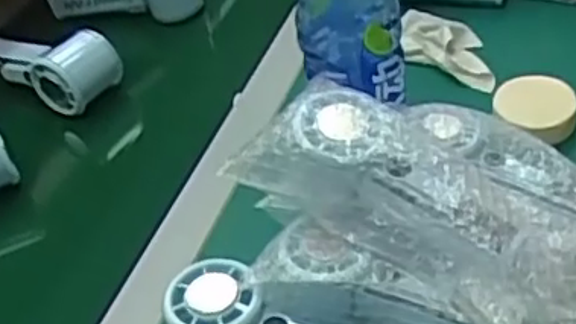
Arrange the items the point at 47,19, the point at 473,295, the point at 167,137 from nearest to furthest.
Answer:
the point at 473,295
the point at 47,19
the point at 167,137

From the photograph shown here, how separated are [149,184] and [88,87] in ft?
0.885

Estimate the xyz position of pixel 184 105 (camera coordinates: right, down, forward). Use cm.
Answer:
(-11.4, -6.3, 98.2)

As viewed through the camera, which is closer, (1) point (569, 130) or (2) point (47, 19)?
(1) point (569, 130)

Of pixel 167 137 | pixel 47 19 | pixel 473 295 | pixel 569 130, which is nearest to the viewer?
pixel 473 295

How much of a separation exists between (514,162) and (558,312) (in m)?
0.113

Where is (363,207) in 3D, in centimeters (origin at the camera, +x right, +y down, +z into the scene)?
(4.5, 2.7, 50.7)

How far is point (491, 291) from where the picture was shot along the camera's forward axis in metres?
0.473

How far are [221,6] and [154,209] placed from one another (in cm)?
24.8

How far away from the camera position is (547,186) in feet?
1.796

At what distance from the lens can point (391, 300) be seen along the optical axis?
50.7 centimetres

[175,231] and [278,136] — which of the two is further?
[175,231]

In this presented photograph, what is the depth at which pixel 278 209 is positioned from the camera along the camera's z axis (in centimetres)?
56.5

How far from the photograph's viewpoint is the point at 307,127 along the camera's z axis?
1.653 ft

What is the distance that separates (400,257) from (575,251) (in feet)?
0.334

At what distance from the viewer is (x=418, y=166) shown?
0.487 metres

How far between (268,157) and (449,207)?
0.357 ft

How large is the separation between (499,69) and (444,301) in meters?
0.289

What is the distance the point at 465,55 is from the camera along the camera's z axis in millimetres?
740

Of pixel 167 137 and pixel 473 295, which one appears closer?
pixel 473 295

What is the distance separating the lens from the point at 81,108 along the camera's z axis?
77.6 cm

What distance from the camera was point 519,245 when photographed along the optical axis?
18.40 inches

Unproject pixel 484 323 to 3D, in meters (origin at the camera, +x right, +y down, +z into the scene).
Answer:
(0.109, 0.090, 0.474)
